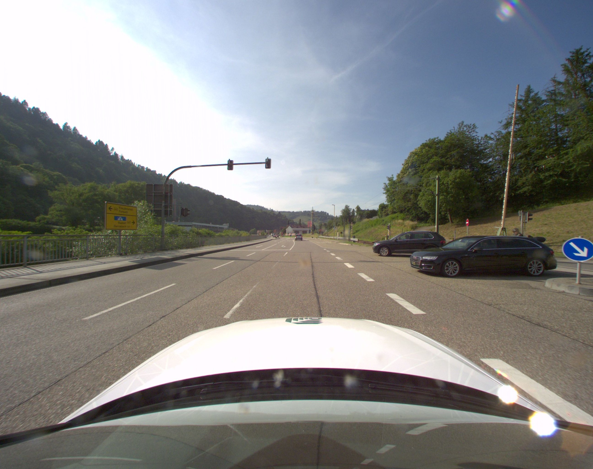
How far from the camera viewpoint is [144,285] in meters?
6.70

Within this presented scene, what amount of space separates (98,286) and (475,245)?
13293 mm

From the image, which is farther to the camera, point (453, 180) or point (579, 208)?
point (453, 180)

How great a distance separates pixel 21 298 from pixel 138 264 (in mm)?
4956

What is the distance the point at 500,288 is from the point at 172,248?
19995 millimetres

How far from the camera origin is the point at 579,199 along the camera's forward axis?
2885cm

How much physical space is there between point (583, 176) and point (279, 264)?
48489mm

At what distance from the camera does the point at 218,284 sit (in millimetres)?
6843

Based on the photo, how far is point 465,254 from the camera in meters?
7.71

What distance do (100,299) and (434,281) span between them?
9.16m

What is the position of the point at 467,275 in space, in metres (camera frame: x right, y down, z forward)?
(6.01, 1.50, 8.01)

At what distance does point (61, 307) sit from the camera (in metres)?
4.69

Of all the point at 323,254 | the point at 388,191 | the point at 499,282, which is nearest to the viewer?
the point at 499,282

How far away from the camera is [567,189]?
30.9m

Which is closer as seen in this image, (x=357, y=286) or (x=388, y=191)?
(x=357, y=286)

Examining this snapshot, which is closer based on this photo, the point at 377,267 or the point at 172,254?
the point at 377,267

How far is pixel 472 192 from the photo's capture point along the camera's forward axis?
32319mm

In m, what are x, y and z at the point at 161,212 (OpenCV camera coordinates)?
(-10.68, -1.55, 17.04)

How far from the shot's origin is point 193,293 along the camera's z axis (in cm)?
586

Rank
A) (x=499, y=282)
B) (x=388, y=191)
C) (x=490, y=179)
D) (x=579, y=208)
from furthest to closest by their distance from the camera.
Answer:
(x=388, y=191)
(x=490, y=179)
(x=579, y=208)
(x=499, y=282)

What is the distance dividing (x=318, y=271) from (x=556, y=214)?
32.3 m

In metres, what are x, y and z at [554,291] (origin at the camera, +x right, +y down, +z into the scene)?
(6.52, 1.47, 5.71)

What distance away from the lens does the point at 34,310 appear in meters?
4.52
